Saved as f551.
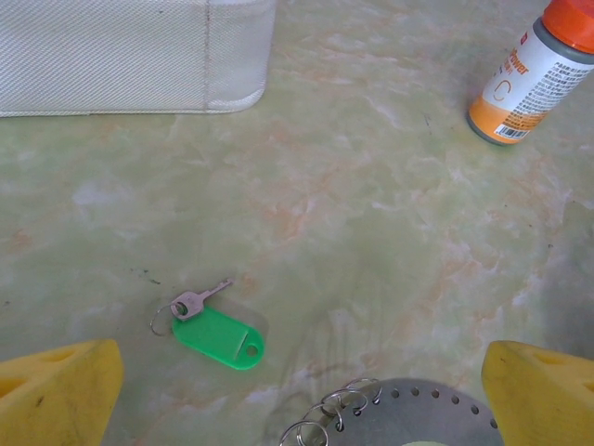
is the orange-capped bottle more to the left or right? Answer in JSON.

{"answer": "right"}

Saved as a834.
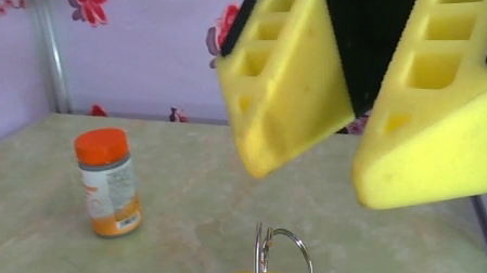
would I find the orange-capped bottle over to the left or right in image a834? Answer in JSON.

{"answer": "left"}

